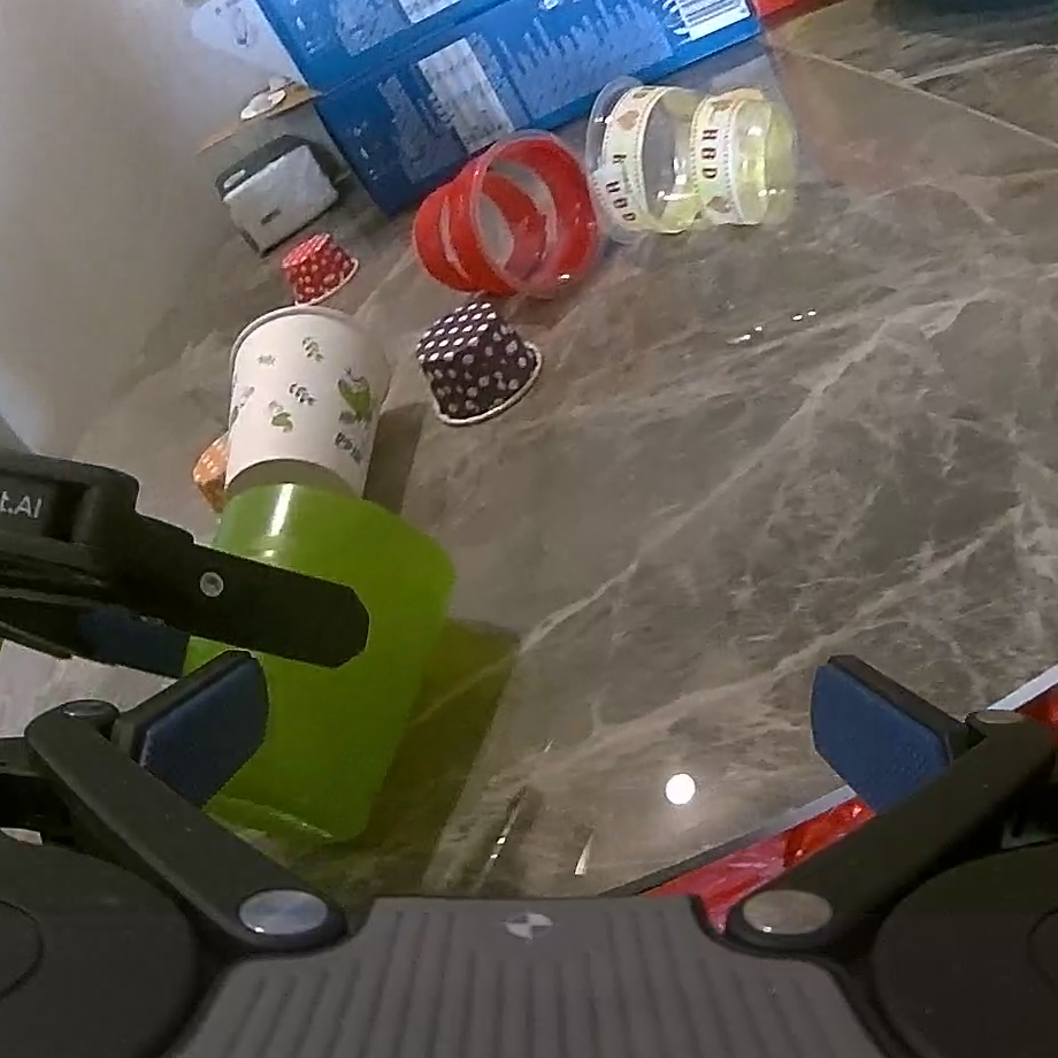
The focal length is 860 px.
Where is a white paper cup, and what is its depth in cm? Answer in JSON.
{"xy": [311, 378], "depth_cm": 32.3}
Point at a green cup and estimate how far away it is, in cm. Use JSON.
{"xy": [336, 721], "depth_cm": 20.7}
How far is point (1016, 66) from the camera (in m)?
0.362
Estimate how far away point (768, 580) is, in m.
0.224
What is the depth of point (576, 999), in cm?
4.8
